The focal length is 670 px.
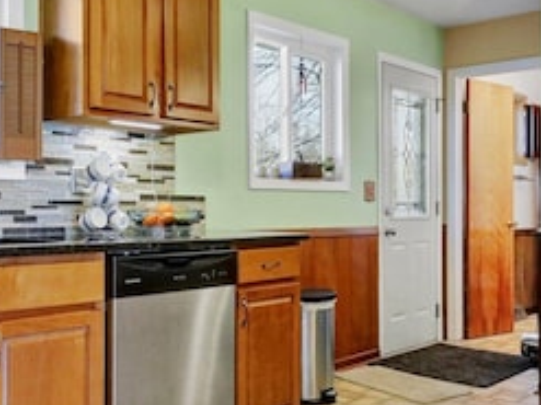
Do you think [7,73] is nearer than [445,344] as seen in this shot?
Yes

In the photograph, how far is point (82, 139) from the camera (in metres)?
3.03

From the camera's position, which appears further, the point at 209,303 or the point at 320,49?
the point at 320,49

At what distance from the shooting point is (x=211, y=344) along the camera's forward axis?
2.71m

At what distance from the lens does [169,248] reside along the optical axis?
2522mm

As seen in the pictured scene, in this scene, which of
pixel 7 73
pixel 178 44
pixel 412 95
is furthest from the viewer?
pixel 412 95

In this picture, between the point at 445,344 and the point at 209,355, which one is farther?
the point at 445,344

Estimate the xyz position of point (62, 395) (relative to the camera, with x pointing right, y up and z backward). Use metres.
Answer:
(-0.70, -0.65, -2.17)

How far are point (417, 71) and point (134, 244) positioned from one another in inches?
146

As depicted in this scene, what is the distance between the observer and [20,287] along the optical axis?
2.05 metres

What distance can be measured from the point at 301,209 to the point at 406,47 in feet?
5.96

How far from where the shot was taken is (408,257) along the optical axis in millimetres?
5308

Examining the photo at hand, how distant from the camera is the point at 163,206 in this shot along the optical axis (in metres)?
3.38

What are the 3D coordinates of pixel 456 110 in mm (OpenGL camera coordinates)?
(1487, 756, -5742)

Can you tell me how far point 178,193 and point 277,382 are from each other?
113 cm

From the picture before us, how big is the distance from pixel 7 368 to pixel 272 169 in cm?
253

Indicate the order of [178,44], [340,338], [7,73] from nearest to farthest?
[7,73], [178,44], [340,338]

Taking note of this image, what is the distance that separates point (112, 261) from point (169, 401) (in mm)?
619

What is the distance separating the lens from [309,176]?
14.5 ft

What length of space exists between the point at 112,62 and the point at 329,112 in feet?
7.22

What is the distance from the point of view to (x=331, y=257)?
456cm

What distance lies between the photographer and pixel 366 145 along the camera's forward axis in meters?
4.96

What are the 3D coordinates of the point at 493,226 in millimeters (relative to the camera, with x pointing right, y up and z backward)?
(1848, -202, -5982)
